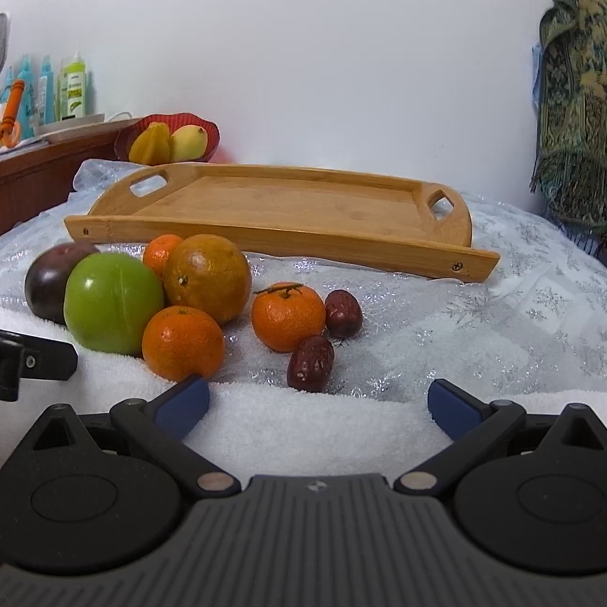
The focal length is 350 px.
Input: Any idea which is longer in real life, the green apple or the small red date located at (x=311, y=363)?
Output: the green apple
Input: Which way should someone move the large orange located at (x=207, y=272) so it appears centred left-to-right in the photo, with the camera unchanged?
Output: right
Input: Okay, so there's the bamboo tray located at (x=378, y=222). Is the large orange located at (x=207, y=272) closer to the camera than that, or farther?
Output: closer
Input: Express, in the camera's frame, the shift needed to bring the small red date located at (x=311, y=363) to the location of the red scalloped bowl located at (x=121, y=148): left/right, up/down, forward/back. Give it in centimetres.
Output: left: 39.1 cm, up: 33.0 cm, forward: 40.6 cm
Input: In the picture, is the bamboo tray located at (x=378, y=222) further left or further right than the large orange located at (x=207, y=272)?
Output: right
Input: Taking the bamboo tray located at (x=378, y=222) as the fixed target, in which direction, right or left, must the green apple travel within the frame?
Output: right
